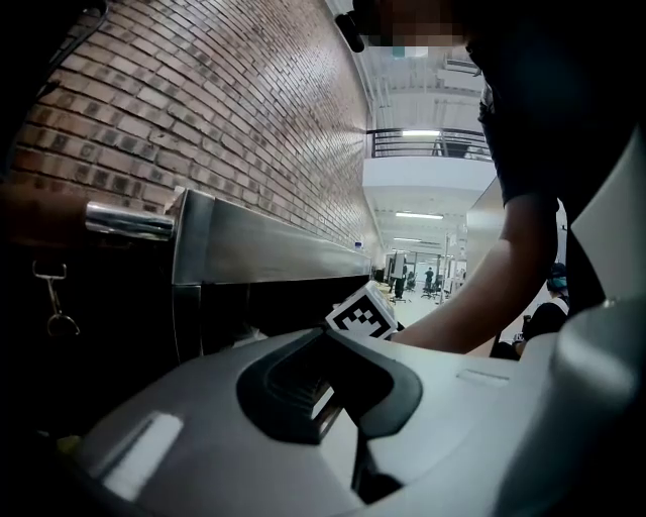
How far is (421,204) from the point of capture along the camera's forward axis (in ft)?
9.626

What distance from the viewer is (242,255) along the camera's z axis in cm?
14.9

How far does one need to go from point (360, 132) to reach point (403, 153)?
1.002 m

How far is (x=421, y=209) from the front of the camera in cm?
318.3

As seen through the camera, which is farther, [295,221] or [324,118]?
[324,118]

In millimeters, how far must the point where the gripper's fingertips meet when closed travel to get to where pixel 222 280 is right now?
111

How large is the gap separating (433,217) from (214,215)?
4.533 meters

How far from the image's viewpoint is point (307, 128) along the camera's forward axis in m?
0.973

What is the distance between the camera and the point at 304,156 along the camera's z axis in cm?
99.9

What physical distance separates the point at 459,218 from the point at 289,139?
4.311 metres

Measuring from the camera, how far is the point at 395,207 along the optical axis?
3.417 metres

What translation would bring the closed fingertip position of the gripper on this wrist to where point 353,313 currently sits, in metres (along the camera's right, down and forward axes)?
(0.028, 0.014, 0.061)

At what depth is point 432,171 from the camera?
2127mm

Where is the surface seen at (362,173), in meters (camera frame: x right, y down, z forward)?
(0.755, -1.595, 2.637)

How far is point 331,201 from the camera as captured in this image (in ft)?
4.982

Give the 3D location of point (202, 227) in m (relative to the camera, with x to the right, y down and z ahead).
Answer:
(-0.103, -0.025, 0.109)

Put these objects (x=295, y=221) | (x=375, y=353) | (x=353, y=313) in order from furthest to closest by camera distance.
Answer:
(x=295, y=221)
(x=353, y=313)
(x=375, y=353)

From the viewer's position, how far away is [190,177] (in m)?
0.400

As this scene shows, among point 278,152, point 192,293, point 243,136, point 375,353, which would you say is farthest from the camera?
point 278,152

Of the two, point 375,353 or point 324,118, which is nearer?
point 375,353

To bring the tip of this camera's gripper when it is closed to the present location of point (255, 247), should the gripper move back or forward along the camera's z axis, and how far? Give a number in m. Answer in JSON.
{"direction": "forward", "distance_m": 0.053}

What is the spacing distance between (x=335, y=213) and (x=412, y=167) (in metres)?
1.957

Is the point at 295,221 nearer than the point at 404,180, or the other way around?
the point at 295,221

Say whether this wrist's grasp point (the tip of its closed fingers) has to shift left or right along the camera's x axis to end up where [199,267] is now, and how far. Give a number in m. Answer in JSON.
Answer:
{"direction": "left", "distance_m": 0.114}

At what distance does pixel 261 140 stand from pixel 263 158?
0.095m

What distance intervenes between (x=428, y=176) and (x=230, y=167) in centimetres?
294.0

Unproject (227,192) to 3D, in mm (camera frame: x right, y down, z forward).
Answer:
(-401, -271, 551)
